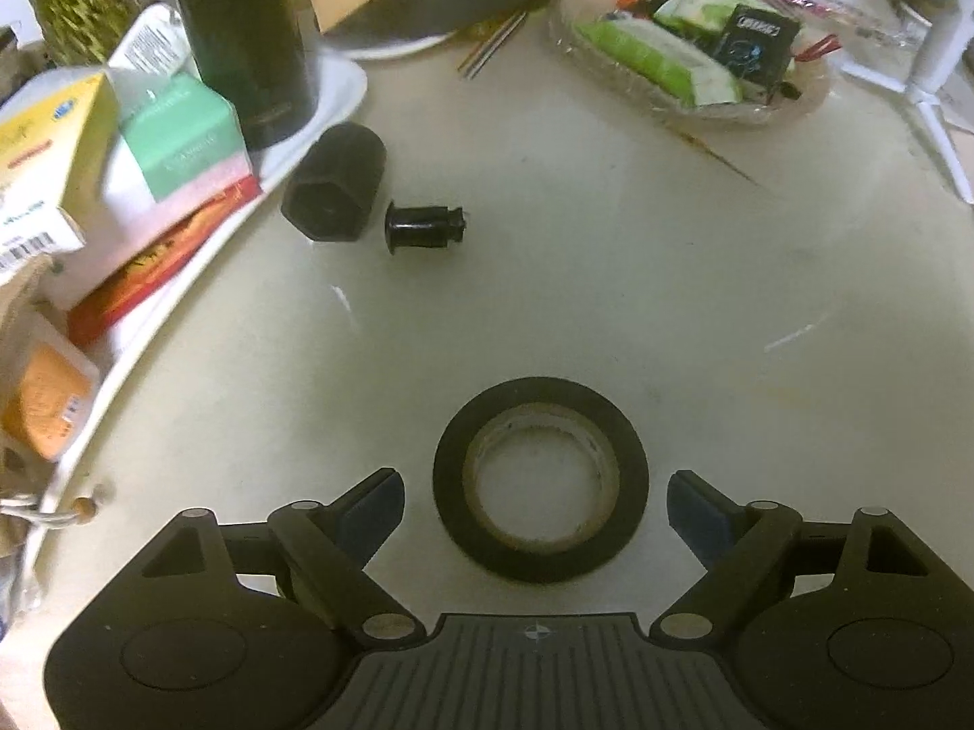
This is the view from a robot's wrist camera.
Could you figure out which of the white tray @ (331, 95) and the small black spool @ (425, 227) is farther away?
My answer is the white tray.
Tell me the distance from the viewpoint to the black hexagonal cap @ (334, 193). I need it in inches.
The camera is 7.9 in from the black hexagonal cap @ (334, 193).
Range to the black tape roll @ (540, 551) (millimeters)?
It's 157 mm away.
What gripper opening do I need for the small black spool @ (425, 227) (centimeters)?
Close to 1.9 cm.
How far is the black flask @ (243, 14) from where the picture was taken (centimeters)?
Estimated at 18.0 cm.
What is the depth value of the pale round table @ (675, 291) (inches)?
It's about 8.9 in away.
